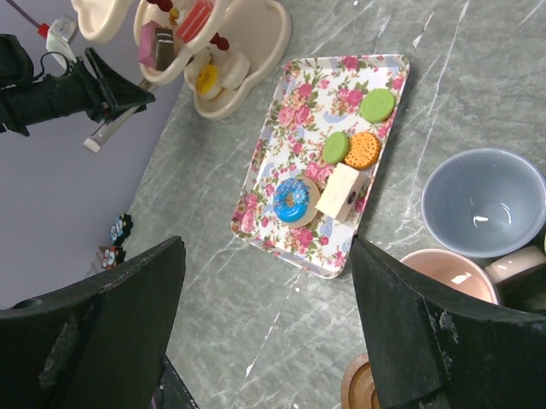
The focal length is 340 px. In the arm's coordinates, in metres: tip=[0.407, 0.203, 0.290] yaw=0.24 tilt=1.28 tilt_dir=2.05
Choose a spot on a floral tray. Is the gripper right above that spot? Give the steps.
Floral tray: at (257, 170)
Going straight down, the gripper lands at: (436, 285)
Gap right in the picture ≈ -0.244 m
Gap up in the picture ≈ 0.193 m
Picture right, in the arm's axes = (cos(yaw), sin(yaw)) = (cos(0.24), sin(0.24)) = (0.971, 0.238)
Picture up, in the arm's axes = (-sin(yaw), cos(yaw)) = (-0.238, 0.971)
Move = gap right · picture right + gap up · picture up = -0.244 · (0.971, 0.238) + 0.193 · (-0.238, 0.971) = (-0.283, 0.129) m
New position = tip + move = (0.407, 0.203) + (-0.283, 0.129) = (0.124, 0.332) m
Length of the move = √((-0.283)² + 0.129²) = 0.311 m
Lined up (within 0.02 m)? 0.311 ≥ 0.02, so no
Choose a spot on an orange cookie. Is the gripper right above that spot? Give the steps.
Orange cookie: at (364, 149)
Going straight down, the gripper lands at: (436, 285)
Gap right in the picture ≈ -0.057 m
Gap up in the picture ≈ 0.168 m
Picture right, in the arm's axes = (cos(yaw), sin(yaw)) = (cos(0.24), sin(0.24)) = (0.971, 0.238)
Picture up, in the arm's axes = (-sin(yaw), cos(yaw)) = (-0.238, 0.971)
Move = gap right · picture right + gap up · picture up = -0.057 · (0.971, 0.238) + 0.168 · (-0.238, 0.971) = (-0.095, 0.150) m
New position = tip + move = (0.407, 0.203) + (-0.095, 0.150) = (0.312, 0.353) m
Length of the move = √((-0.095)² + 0.150²) = 0.178 m
Lined up (within 0.02 m)? 0.178 ≥ 0.02, so no
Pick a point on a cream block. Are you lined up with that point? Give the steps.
Cream block: at (343, 192)
Going straight down, the gripper lands at: (436, 285)
Gap right in the picture ≈ -0.083 m
Gap up in the picture ≈ 0.113 m
Picture right, in the arm's axes = (cos(yaw), sin(yaw)) = (cos(0.24), sin(0.24)) = (0.971, 0.238)
Picture up, in the arm's axes = (-sin(yaw), cos(yaw)) = (-0.238, 0.971)
Move = gap right · picture right + gap up · picture up = -0.083 · (0.971, 0.238) + 0.113 · (-0.238, 0.971) = (-0.107, 0.090) m
New position = tip + move = (0.407, 0.203) + (-0.107, 0.090) = (0.300, 0.293) m
Length of the move = √((-0.107)² + 0.090²) = 0.140 m
Lined up (within 0.02 m)? 0.140 ≥ 0.02, so no
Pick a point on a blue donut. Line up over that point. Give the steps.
Blue donut: at (292, 200)
Going straight down, the gripper lands at: (436, 285)
Gap right in the picture ≈ -0.158 m
Gap up in the picture ≈ 0.118 m
Picture right, in the arm's axes = (cos(yaw), sin(yaw)) = (cos(0.24), sin(0.24)) = (0.971, 0.238)
Picture up, in the arm's axes = (-sin(yaw), cos(yaw)) = (-0.238, 0.971)
Move = gap right · picture right + gap up · picture up = -0.158 · (0.971, 0.238) + 0.118 · (-0.238, 0.971) = (-0.182, 0.077) m
New position = tip + move = (0.407, 0.203) + (-0.182, 0.077) = (0.225, 0.280) m
Length of the move = √((-0.182)² + 0.077²) = 0.198 m
Lined up before moving (within 0.02 m)? 0.198 ≥ 0.02, so no
